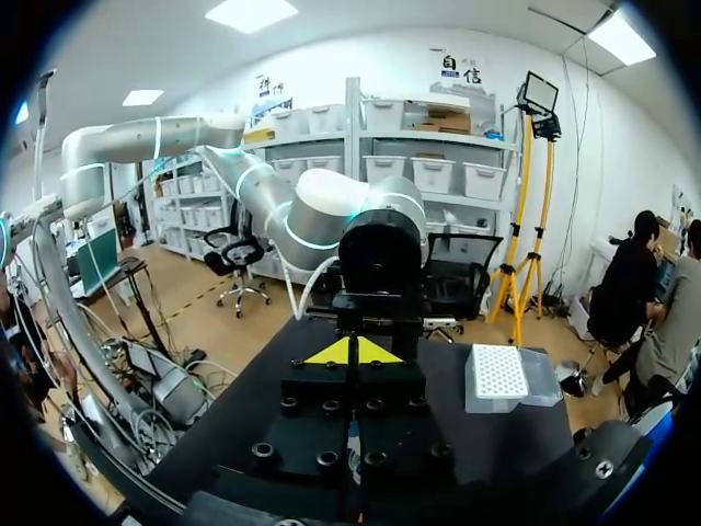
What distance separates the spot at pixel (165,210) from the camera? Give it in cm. 271.9 centimetres or so.
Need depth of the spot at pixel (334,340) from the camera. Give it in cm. 51.3 centimetres from the camera.
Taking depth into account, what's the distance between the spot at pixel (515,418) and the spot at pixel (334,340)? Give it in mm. Straight line: 432 millimetres.
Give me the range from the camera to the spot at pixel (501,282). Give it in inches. Around 56.0 inches.
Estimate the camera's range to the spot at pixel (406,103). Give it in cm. Around 135.3 centimetres.
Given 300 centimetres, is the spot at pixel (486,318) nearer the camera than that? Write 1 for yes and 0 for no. 1
